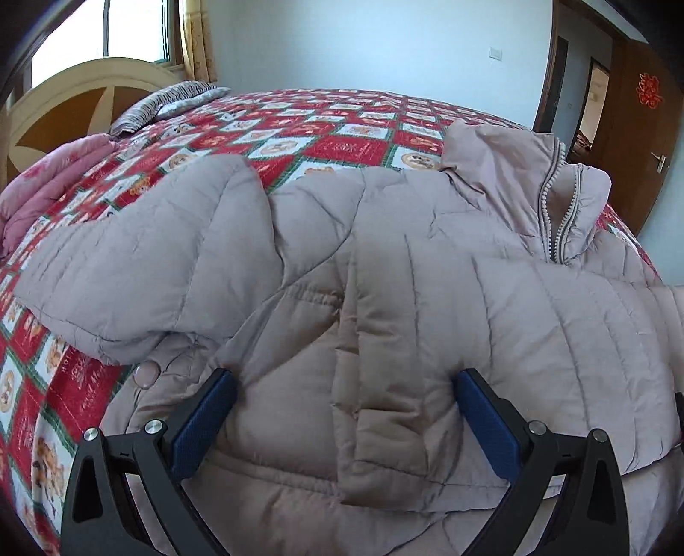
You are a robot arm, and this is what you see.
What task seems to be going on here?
Folding or handling a jacket
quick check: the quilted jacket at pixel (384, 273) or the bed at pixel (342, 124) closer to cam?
the quilted jacket
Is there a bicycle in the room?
No, there isn't.
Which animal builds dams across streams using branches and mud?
The beaver
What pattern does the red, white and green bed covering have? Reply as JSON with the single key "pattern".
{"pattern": "patchwork of squares"}
